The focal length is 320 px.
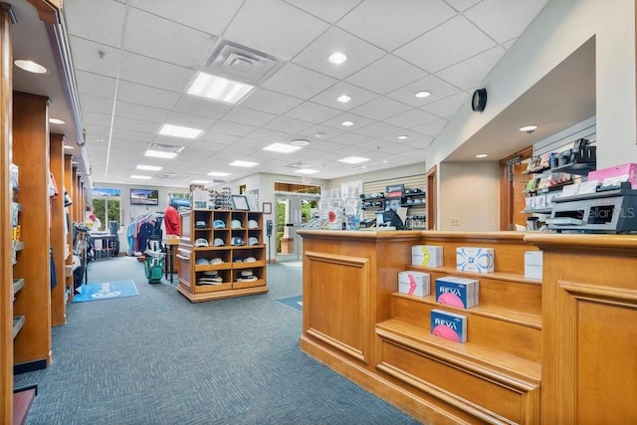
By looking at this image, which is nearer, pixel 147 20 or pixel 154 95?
pixel 147 20

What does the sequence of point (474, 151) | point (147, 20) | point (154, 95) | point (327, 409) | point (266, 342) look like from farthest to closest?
point (474, 151)
point (154, 95)
point (266, 342)
point (147, 20)
point (327, 409)

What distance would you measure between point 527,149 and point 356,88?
3.00m

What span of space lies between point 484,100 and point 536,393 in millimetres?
3225

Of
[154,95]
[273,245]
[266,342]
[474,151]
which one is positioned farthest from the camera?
[273,245]

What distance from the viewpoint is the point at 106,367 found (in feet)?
9.30

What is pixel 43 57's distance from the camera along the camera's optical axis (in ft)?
7.45

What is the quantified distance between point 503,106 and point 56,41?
152 inches

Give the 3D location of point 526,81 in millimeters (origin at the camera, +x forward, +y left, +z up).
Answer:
(2848, -1859, 1177)

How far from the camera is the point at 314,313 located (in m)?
3.07

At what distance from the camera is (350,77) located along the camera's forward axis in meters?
3.64

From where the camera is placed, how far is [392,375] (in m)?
2.26

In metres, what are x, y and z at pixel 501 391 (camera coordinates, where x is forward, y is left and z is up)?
(1.72, -0.99, -0.97)

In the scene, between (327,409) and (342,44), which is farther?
(342,44)

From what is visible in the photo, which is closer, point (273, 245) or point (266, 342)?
point (266, 342)

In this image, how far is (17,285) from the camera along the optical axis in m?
2.37

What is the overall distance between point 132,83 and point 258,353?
3.36 meters

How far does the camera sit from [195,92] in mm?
4031

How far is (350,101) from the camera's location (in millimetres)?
4352

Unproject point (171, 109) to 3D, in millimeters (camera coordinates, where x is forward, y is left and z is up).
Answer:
(4625, 2136, 1491)

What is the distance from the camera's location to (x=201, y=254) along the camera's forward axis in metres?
5.67

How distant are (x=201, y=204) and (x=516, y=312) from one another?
4887 mm

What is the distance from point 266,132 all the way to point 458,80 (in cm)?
337
